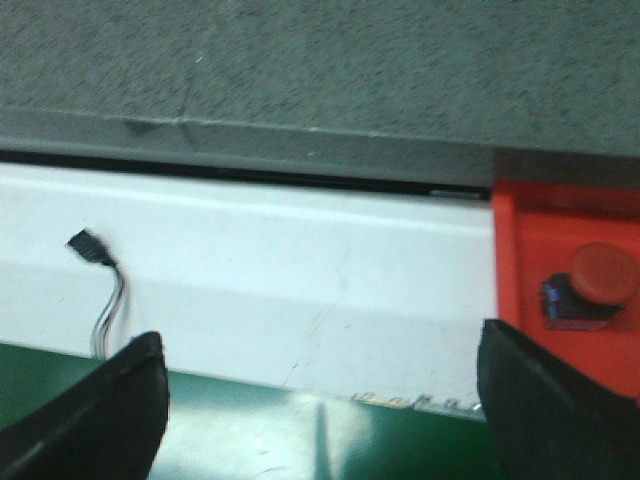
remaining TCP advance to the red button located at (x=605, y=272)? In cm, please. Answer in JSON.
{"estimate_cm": 15.7}
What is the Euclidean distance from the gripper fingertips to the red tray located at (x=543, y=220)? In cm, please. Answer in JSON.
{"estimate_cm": 31.4}
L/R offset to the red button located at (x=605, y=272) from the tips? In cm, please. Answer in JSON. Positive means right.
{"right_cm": 15.9}
